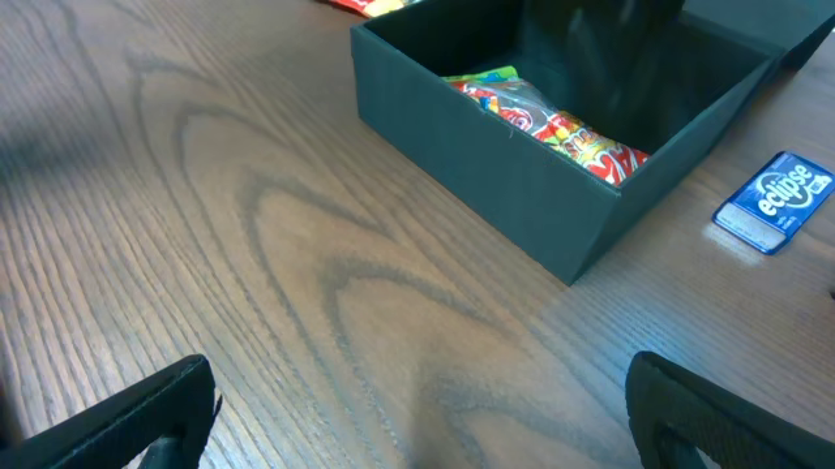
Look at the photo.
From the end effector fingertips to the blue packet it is 10.6 inches.
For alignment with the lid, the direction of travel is right.
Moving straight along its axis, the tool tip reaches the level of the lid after 9.5 inches.
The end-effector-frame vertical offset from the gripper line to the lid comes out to 3.2 inches up.
